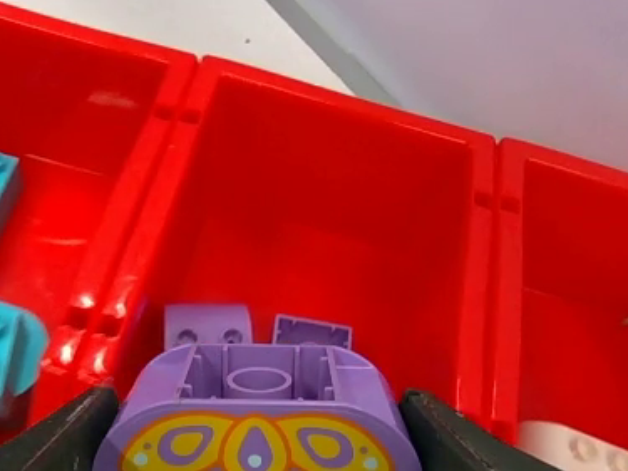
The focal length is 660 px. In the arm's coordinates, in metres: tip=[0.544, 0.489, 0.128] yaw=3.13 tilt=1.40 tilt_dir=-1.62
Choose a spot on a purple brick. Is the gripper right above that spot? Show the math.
Purple brick: pixel (258, 448)
Spot straight below the gripper: (255, 403)
Error right in the image ≈ -0.006 m
Error up in the image ≈ -0.024 m
Image right, in the arm's axes = (cos(yaw), sin(yaw)) = (cos(3.13), sin(3.13)) = (-1.000, 0.012)
Image up, in the arm's axes = (-sin(yaw), cos(yaw)) = (-0.012, -1.000)
Move = error right × image right + error up × image up = -0.006 × (-1.000, 0.012) + (-0.024) × (-0.012, -1.000) = (0.006, 0.024) m
Target = tip + move = (0.544, 0.489) + (0.006, 0.024) = (0.550, 0.513) m
Length of the move = √(0.006² + 0.024²) = 0.025 m
Lined up (within 0.02 m)? 0.025 ≥ 0.02, so no
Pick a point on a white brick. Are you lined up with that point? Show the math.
White brick: pixel (580, 456)
Spot straight below the gripper: (255, 403)
Error right in the image ≈ 0.146 m
Error up in the image ≈ 0.026 m (measured parallel to the ground, though from here the point appears below the landing spot)
Image right, in the arm's axes = (cos(yaw), sin(yaw)) = (cos(3.13), sin(3.13)) = (-1.000, 0.012)
Image up, in the arm's axes = (-sin(yaw), cos(yaw)) = (-0.012, -1.000)
Move = error right × image right + error up × image up = 0.146 × (-1.000, 0.012) + 0.026 × (-0.012, -1.000) = (-0.146, -0.024) m
Target = tip + move = (0.544, 0.489) + (-0.146, -0.024) = (0.398, 0.465) m
Length of the move = √((-0.146)² + (-0.024)²) = 0.148 m
Lined up (within 0.02 m)? 0.148 ≥ 0.02, so no
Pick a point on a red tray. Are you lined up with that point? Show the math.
Red tray: pixel (488, 196)
Spot straight below the gripper: (255, 403)
Error right in the image ≈ 0.090 m
Error up in the image ≈ 0.099 m
Image right, in the arm's axes = (cos(yaw), sin(yaw)) = (cos(3.13), sin(3.13)) = (-1.000, 0.012)
Image up, in the arm's axes = (-sin(yaw), cos(yaw)) = (-0.012, -1.000)
Move = error right × image right + error up × image up = 0.090 × (-1.000, 0.012) + 0.099 × (-0.012, -1.000) = (-0.091, -0.098) m
Target = tip + move = (0.544, 0.489) + (-0.091, -0.098) = (0.453, 0.391) m
Length of the move = √((-0.091)² + (-0.098)²) = 0.134 m
Lined up (within 0.02 m)? 0.134 ≥ 0.02, so no
